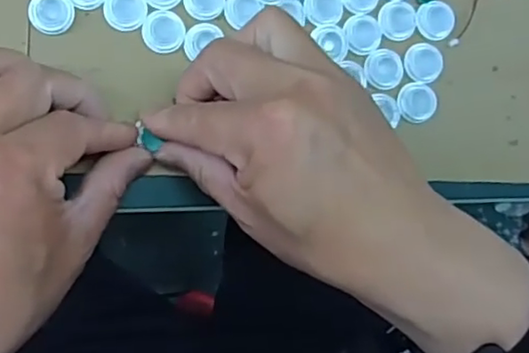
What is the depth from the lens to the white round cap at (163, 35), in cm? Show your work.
Opposite edges: (141, 32), (185, 32)
True size parallel to the image plane ≈ 2.4 cm
Size in pixels = 185 - 141 = 44 px
Focal length ≈ 610 px
Depth = focal length * true size / size in pixels = 610 * 2.4 / 44 = 33.3 cm
